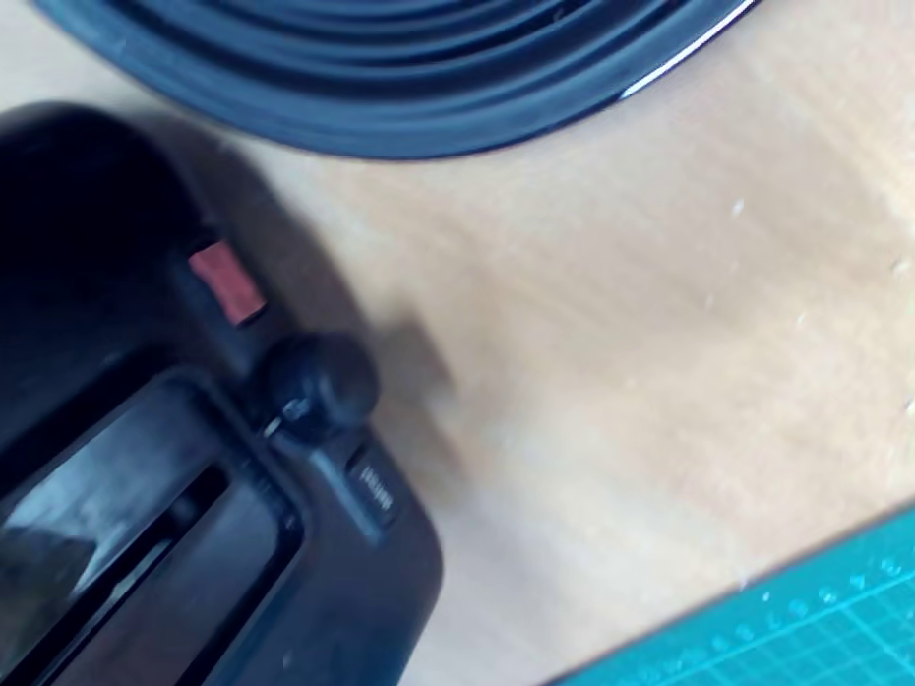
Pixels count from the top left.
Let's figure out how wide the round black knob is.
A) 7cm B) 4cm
B) 4cm

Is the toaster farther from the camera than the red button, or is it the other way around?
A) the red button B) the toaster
A) the red button

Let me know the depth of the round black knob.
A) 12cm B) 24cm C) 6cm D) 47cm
B) 24cm

